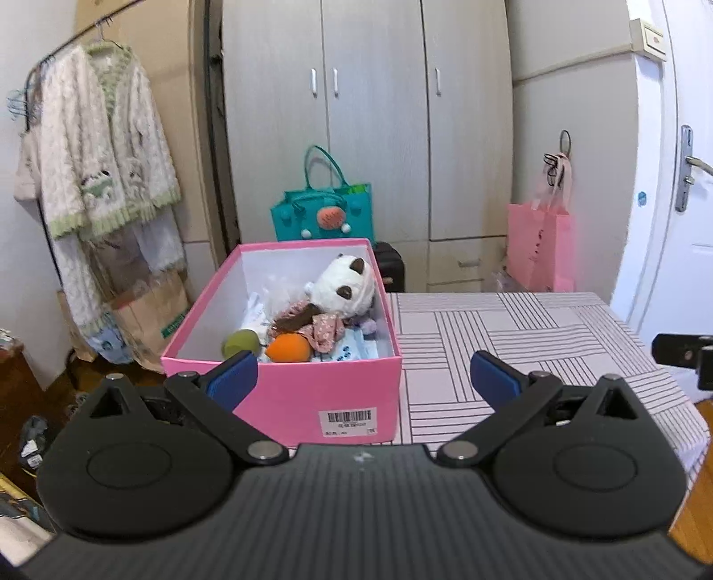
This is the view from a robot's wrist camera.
The white plush animal at pixel (343, 286) is how far from the floral dress at pixel (321, 328)? Roughly is fine. I'd say 2 inches.
From this vantage point, how far off is the barcode label at pixel (348, 420)? Roughly is fine. Maybe 11 inches.
Find the depth of the floral dress at pixel (321, 328). Roughly is fine. Somewhere near 15 inches.
Work out how far pixel (547, 329) is from the orange ball at pixel (290, 348). Roughly is fine. It's about 15 inches.
Nearer to camera: the fluffy robe at pixel (98, 147), or the orange ball at pixel (290, 348)? The orange ball, I think.
Check which of the pink box at pixel (285, 393) and the white plush animal at pixel (343, 286) is farther from the camera. I think the white plush animal.
